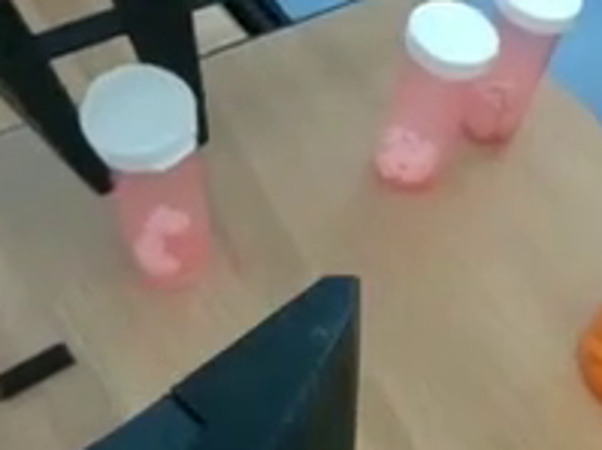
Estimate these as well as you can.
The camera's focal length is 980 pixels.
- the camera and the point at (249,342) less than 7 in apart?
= yes
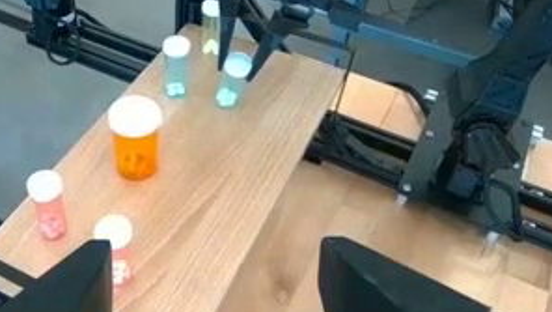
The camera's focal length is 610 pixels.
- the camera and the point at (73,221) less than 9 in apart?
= no
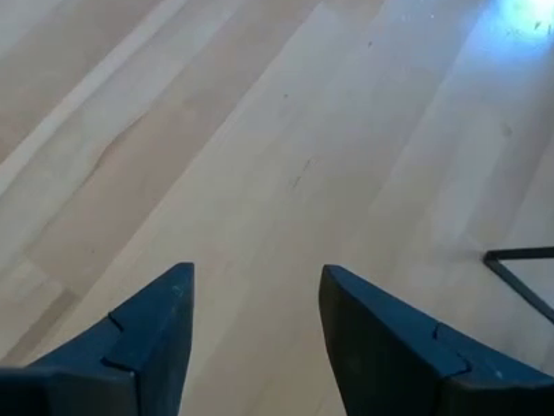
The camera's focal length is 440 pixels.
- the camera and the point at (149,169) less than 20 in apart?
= yes
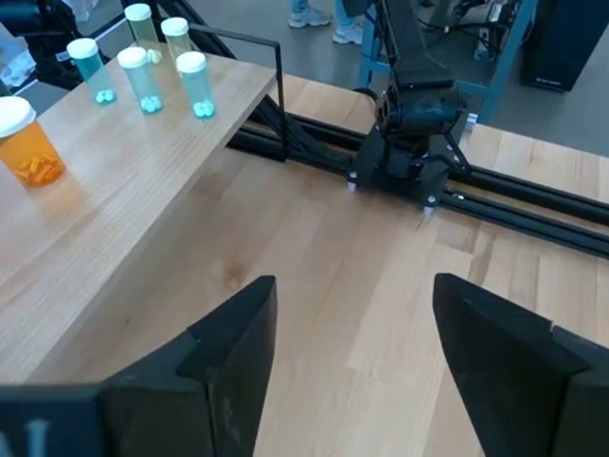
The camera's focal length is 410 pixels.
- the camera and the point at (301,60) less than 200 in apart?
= yes
